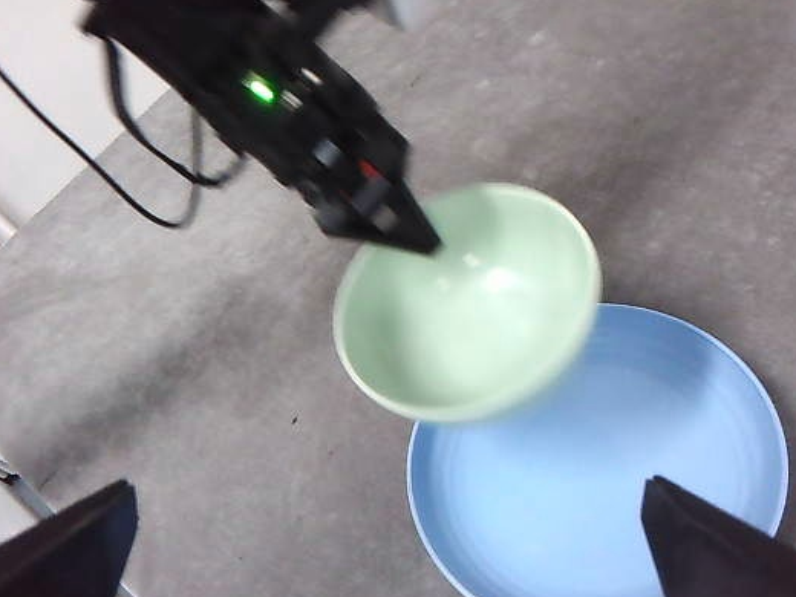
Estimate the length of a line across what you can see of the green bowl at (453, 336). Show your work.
Physical size ≈ 14.0 cm
Opposite edges: (357, 382), (583, 230)
Size in the image = sqrt((583 - 357)^2 + (382 - 230)^2) = 272 px
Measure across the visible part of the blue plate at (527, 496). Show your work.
Physical size ≈ 19.3 cm
Opposite edges: (453, 585), (761, 387)
Size in the image = sqrt((761 - 453)^2 + (585 - 387)^2) = 366 px
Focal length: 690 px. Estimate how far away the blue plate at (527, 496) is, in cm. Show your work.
Depth = focal length * physical size / size in the image = 690 * 19.3 / 366 = 36.4 cm
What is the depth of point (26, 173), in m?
1.360
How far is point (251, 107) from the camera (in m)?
0.318
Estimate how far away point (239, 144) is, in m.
0.335
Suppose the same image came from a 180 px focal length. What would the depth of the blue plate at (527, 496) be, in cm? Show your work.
Depth = focal length * physical size / size in the image = 180 * 19.3 / 366 = 9.5 cm
